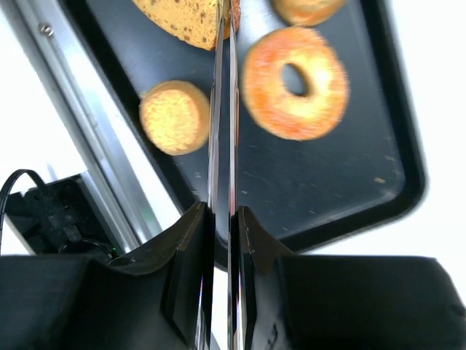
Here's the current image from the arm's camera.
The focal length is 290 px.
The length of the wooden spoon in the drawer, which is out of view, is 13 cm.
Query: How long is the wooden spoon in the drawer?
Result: The wooden spoon in the drawer is 13 cm long.
Query: What's the depth of the round bun @ [175, 117] in this frame? In cm, please. Tell me briefly.
Result: Approximately 24.2 cm.
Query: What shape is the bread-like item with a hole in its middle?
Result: It is shaped like a ring.
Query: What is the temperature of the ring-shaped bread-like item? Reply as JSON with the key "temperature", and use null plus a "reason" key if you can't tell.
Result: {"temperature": null, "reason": "The photo doesn't show how warm or cold it is."}
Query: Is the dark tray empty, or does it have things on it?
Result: The dark tray has several bread-like items on it.
